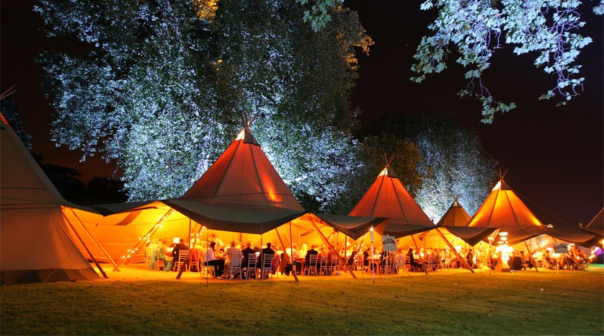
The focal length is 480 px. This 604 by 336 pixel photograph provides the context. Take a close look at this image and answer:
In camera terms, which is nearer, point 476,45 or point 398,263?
point 476,45

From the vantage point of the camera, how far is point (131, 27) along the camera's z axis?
61.2 ft

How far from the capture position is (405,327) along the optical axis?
6.97 meters

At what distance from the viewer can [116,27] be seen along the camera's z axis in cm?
1841

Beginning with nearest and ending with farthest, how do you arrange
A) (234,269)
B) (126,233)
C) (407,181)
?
(234,269) → (126,233) → (407,181)

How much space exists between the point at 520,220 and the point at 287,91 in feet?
44.4

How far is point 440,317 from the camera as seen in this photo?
25.9 feet

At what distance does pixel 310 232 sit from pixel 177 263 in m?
6.18

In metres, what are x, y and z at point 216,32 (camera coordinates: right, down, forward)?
(-3.49, -5.53, 19.83)

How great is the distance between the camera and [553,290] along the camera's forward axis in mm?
12500

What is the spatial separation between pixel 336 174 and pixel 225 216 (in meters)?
10.5

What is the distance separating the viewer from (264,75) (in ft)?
63.0

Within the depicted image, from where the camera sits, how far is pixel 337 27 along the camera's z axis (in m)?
23.3

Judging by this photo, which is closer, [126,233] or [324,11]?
[324,11]

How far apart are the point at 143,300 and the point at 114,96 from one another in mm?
13114

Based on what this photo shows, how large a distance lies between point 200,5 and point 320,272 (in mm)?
11236

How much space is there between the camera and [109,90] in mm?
19109

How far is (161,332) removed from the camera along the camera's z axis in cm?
617

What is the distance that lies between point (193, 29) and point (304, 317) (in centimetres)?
1565

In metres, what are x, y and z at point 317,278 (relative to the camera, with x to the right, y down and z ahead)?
(0.48, 3.43, 15.05)

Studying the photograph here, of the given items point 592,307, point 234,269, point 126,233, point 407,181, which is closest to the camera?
point 592,307

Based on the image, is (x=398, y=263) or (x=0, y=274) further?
(x=398, y=263)

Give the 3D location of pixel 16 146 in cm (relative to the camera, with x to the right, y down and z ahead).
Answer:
(-684, -53, 1162)
